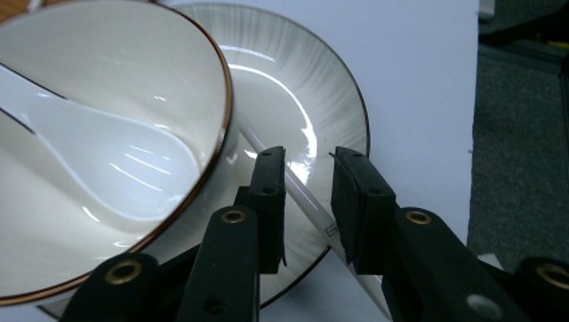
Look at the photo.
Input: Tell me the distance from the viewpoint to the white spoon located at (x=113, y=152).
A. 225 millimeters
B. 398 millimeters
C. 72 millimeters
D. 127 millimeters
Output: D
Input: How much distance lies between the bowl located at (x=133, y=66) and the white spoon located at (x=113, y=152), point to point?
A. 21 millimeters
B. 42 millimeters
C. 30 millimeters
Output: B
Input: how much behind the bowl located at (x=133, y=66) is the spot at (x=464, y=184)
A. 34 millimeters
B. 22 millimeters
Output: B
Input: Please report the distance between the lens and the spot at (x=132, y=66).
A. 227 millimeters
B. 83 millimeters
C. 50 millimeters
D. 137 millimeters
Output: D
